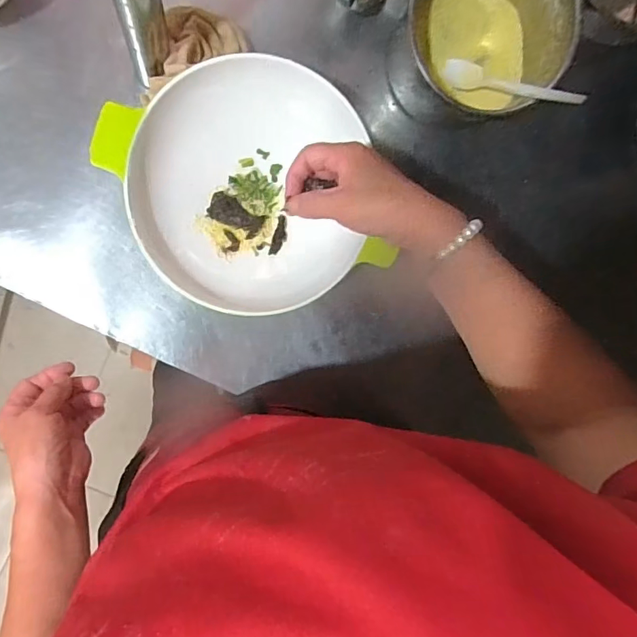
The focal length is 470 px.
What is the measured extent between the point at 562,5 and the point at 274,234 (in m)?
0.328

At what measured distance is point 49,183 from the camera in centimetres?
45.2

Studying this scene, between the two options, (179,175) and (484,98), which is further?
(484,98)

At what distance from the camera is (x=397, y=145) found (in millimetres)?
532

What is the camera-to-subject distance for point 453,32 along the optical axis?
0.527 meters

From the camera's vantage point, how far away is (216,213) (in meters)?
0.466

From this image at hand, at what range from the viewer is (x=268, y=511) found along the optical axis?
0.768ft

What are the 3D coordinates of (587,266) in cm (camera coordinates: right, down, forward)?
(37.4, -7.1, 71.9)

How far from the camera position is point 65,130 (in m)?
0.451

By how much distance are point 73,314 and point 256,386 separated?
0.205m

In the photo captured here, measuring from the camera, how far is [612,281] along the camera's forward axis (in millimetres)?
695

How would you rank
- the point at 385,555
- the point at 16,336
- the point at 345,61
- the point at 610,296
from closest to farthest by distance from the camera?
1. the point at 385,555
2. the point at 345,61
3. the point at 610,296
4. the point at 16,336

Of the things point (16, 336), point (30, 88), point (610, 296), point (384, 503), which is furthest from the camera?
point (16, 336)

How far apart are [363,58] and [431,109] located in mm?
92

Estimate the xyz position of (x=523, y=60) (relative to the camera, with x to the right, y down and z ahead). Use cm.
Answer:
(20.4, -26.1, 52.5)

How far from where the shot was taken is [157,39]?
0.407 metres

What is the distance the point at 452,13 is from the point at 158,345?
1.497 feet

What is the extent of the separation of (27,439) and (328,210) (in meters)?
0.304

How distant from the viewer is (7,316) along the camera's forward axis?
113.8cm

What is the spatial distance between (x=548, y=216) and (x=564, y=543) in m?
0.648

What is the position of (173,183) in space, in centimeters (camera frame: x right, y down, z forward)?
(-14.1, -12.8, 44.5)

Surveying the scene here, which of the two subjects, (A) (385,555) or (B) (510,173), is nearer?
(A) (385,555)

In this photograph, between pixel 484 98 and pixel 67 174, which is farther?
pixel 484 98
